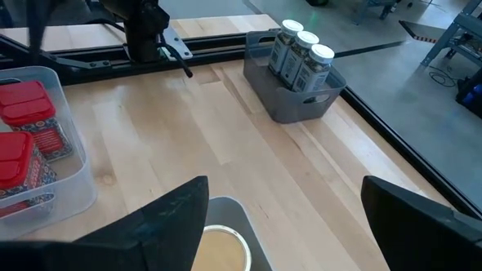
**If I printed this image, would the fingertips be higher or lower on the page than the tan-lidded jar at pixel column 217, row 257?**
higher

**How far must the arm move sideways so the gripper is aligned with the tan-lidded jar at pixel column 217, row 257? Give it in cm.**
left 4.6 cm

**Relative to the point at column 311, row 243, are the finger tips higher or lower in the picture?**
higher

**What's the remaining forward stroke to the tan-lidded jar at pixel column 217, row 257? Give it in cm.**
approximately 7.6 cm

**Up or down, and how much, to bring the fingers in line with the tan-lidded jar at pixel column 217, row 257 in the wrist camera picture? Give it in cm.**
down 10.6 cm

